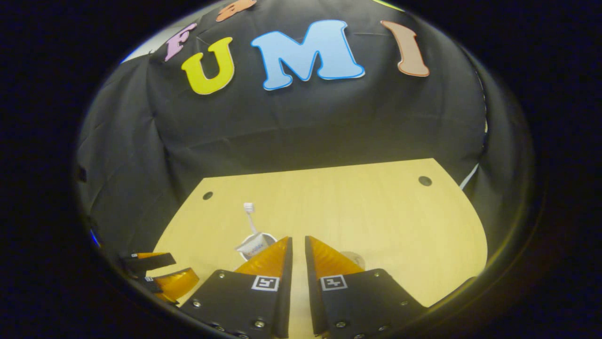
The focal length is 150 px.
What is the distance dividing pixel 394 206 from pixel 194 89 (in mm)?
958

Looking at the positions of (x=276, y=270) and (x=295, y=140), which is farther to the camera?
(x=295, y=140)

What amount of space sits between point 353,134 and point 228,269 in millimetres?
640

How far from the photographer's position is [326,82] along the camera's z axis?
39.7 cm

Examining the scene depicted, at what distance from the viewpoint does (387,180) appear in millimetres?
497

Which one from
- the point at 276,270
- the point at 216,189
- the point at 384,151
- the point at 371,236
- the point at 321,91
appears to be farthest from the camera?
the point at 216,189

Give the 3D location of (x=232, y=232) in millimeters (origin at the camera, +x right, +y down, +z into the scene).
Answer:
(-206, 170, 434)

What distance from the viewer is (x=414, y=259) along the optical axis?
0.237 metres

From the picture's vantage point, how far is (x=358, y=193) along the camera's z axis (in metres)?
0.491

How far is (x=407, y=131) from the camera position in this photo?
45.6cm

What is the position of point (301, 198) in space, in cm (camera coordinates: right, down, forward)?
(1.3, 5.4, 53.3)

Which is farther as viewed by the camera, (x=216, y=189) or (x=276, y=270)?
(x=216, y=189)

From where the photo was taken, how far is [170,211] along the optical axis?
737mm

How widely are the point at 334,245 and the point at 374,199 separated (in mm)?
213

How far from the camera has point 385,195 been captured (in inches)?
17.53

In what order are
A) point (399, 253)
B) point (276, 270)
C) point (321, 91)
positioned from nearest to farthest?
point (276, 270) → point (399, 253) → point (321, 91)

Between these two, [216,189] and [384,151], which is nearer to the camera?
[384,151]

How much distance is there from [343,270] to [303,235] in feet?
1.058

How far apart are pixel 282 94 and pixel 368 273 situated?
58.2 cm

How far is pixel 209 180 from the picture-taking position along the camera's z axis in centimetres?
80.5

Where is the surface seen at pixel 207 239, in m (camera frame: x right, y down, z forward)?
(-0.298, 0.204, 0.414)

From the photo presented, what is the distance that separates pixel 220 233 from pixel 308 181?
0.392 m

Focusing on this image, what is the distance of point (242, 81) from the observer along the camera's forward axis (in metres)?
0.434
